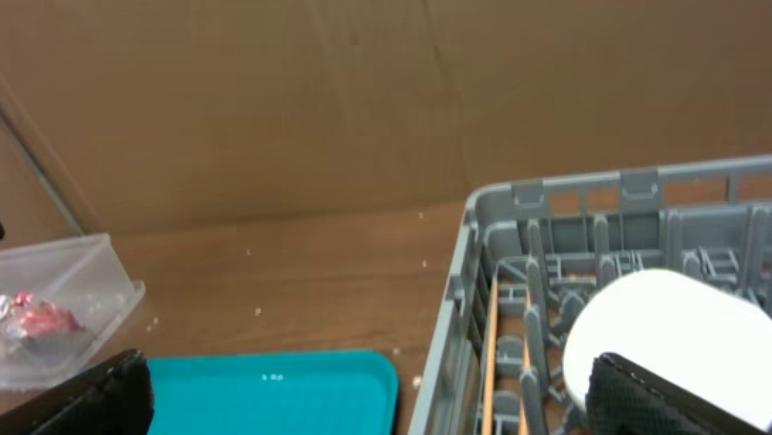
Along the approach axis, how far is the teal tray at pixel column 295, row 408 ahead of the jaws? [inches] 9.1 inches along the approach axis.
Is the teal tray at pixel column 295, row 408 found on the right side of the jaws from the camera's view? nope
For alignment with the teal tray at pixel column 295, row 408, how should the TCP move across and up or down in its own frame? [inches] Go 2.7 inches to the left and 10.6 inches down.
